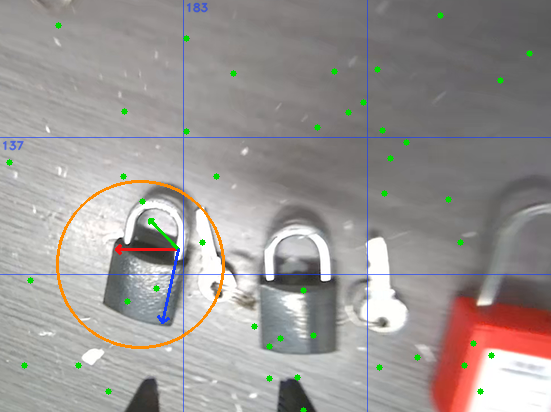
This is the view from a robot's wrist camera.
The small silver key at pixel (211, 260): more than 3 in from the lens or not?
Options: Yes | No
Yes

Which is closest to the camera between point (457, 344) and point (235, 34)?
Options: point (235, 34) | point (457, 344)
point (235, 34)

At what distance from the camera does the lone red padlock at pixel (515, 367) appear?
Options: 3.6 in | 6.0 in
6.0 in

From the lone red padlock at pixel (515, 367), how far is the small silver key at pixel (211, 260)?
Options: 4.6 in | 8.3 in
4.6 in

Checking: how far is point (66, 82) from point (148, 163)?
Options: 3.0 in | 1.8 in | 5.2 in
1.8 in

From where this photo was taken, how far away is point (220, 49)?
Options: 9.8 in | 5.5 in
5.5 in

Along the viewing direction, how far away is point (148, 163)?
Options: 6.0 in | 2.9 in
6.0 in

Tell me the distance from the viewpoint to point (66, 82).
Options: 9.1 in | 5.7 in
5.7 in

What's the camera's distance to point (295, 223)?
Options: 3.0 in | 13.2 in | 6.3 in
6.3 in

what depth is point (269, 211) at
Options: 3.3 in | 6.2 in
6.2 in

